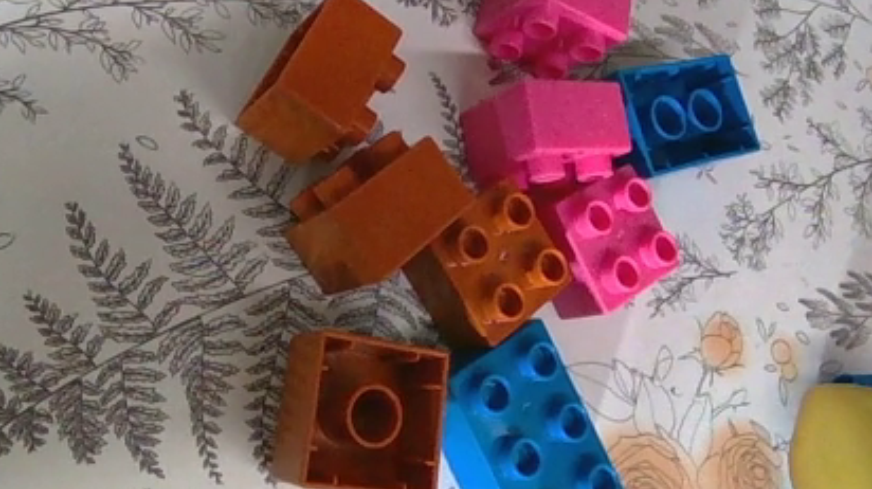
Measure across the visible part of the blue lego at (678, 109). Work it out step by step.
Actual span ≈ 3.1 cm
Endpoints: (667, 64), (692, 165)
Apparent span = √((692 − 667)² + (165 − 64)²) = 104 px
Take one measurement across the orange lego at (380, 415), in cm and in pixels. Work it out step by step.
Actual span ≈ 3.5 cm
Endpoints: (283, 404), (440, 422)
Apparent span = √((440 − 283)² + (422 − 404)²) = 158 px
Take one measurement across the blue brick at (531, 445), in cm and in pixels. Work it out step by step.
Actual span ≈ 3.5 cm
Endpoints: (457, 481), (587, 419)
Apparent span = √((587 − 457)² + (481 − 419)²) = 144 px
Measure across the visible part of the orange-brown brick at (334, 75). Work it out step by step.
Actual span ≈ 4.1 cm
Endpoints: (281, 156), (376, 13)
Apparent span = √((376 − 281)² + (156 − 13)²) = 172 px
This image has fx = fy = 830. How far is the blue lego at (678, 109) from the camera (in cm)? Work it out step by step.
Distance = focal length × actual span / apparent span = 830 × 3.1 / 104 = 24.7 cm
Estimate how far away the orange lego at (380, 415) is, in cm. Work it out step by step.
Distance = focal length × actual span / apparent span = 830 × 3.5 / 158 = 18.4 cm
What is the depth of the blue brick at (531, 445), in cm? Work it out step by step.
Distance = focal length × actual span / apparent span = 830 × 3.5 / 144 = 20.2 cm
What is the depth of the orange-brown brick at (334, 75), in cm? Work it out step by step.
Distance = focal length × actual span / apparent span = 830 × 4.1 / 172 = 19.8 cm
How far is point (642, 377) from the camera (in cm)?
23.6
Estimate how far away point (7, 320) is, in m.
0.17
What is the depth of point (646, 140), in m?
0.24
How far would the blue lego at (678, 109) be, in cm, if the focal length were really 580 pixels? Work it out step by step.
Distance = focal length × actual span / apparent span = 580 × 3.1 / 104 = 17.3 cm
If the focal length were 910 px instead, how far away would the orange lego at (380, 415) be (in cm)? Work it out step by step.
Distance = focal length × actual span / apparent span = 910 × 3.5 / 158 = 20.2 cm
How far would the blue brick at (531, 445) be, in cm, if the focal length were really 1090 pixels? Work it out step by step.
Distance = focal length × actual span / apparent span = 1090 × 3.5 / 144 = 26.5 cm
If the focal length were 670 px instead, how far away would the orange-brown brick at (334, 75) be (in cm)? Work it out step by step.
Distance = focal length × actual span / apparent span = 670 × 4.1 / 172 = 16.0 cm
